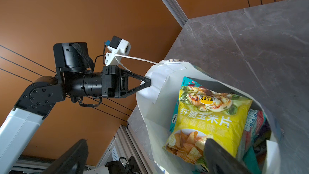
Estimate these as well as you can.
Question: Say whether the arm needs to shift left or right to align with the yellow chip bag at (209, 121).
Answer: Right.

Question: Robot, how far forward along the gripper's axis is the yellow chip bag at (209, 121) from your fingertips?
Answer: About 10 centimetres.

